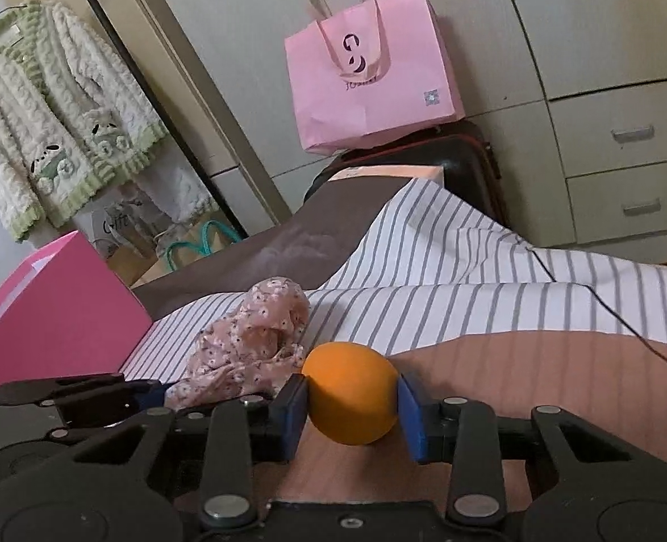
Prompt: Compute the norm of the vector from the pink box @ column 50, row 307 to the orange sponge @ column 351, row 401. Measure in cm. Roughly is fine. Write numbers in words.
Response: Twenty-seven centimetres

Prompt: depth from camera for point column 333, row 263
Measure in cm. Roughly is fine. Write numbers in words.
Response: Thirty-seven centimetres

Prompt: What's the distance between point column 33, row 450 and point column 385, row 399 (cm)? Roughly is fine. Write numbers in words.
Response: Fourteen centimetres

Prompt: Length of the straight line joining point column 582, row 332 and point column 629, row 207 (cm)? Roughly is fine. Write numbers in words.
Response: Eighty-seven centimetres

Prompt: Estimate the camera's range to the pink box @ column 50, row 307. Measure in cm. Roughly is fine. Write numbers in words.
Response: Twenty-eight centimetres

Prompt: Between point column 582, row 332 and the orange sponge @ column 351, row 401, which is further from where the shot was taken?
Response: Point column 582, row 332

